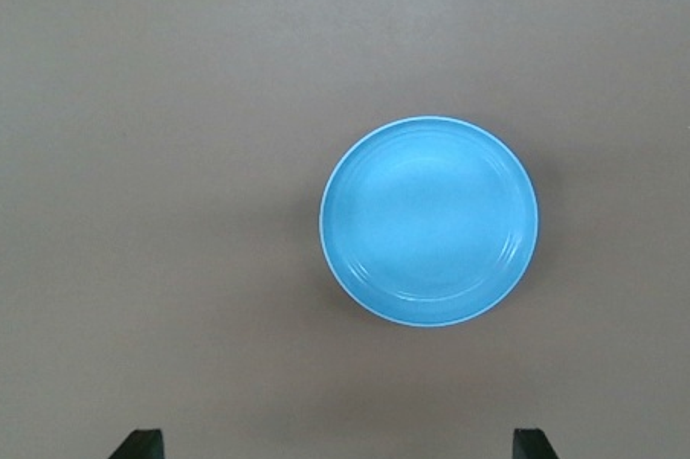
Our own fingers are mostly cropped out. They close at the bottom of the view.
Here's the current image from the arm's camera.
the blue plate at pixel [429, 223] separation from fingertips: 40 centimeters.
